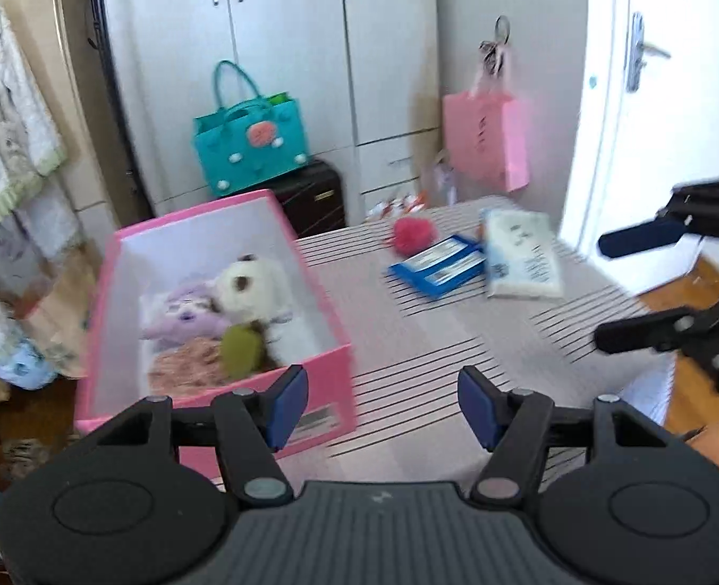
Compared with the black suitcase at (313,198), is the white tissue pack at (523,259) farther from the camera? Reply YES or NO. NO
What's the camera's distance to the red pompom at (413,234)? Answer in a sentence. It's 520 millimetres away.
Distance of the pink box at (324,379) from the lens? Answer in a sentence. It's roughly 271 millimetres from the lens.
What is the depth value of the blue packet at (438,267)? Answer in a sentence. The blue packet at (438,267) sits about 488 millimetres away.
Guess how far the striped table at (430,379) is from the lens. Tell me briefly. About 373 millimetres.
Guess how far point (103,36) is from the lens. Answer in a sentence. It's about 758 millimetres away.
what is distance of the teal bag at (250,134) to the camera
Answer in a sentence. The teal bag at (250,134) sits about 946 millimetres away.
